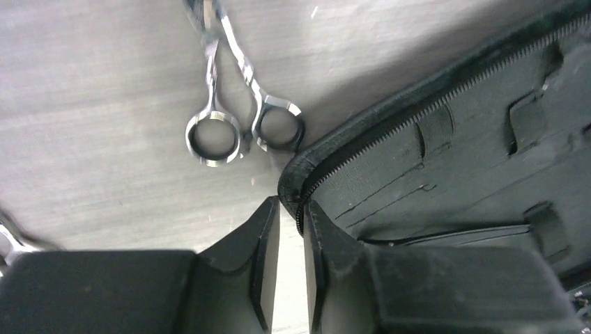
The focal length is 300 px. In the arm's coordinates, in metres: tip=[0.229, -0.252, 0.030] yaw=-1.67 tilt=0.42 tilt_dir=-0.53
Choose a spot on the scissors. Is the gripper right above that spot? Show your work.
Scissors: pixel (202, 13)
Where the gripper would land: (285, 192)
Error right in the picture ~ -0.032 m
Error up in the picture ~ 0.084 m
Picture right, in the arm's axes = (cos(yaw), sin(yaw)) = (cos(-1.67), sin(-1.67)) = (-0.099, -0.995)
Picture up, in the arm's axes = (-sin(yaw), cos(yaw)) = (0.995, -0.099)
Move = error right * picture right + error up * picture up = -0.032 * (-0.099, -0.995) + 0.084 * (0.995, -0.099) = (0.087, 0.024) m
Target = tip + move = (0.229, -0.252) + (0.087, 0.024) = (0.316, -0.228) m
Distance to move = sqrt(0.087**2 + 0.024**2) = 0.090 m
Lined up (within 0.02 m)? 0.090 >= 0.02, so no
